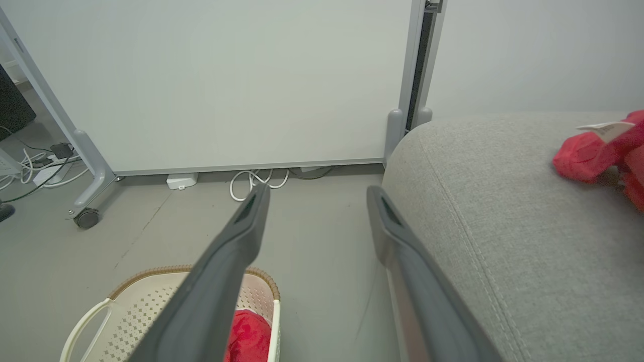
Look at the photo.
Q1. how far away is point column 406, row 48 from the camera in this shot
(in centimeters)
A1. around 57.7 centimeters

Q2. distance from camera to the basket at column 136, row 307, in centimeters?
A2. around 42.2 centimeters

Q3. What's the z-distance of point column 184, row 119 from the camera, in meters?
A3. around 0.697 meters

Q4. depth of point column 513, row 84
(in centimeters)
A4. around 62.1 centimeters

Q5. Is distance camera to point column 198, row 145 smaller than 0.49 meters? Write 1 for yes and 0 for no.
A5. 0

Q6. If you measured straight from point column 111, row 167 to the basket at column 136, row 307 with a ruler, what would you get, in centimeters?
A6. around 60.9 centimeters

